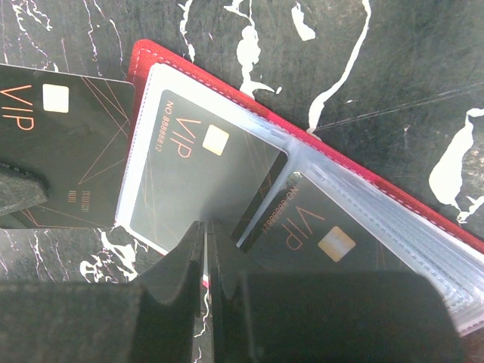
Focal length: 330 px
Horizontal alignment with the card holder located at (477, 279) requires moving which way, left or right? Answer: Right
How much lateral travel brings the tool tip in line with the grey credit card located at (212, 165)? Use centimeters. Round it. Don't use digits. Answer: Right by one centimetre
